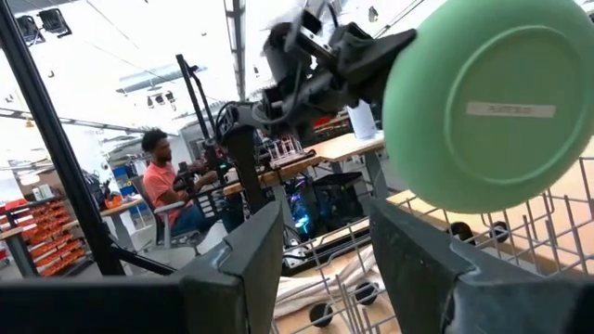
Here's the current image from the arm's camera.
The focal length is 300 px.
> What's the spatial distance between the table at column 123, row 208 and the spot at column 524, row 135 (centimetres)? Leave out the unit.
371.5
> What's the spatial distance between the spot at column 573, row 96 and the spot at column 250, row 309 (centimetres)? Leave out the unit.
35.6
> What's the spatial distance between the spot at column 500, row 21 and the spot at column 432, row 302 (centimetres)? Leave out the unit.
28.7
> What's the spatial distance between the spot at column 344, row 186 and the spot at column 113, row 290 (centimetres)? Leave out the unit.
319.3
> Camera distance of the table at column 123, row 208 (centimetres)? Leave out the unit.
329.1
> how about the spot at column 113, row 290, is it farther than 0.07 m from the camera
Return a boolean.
False
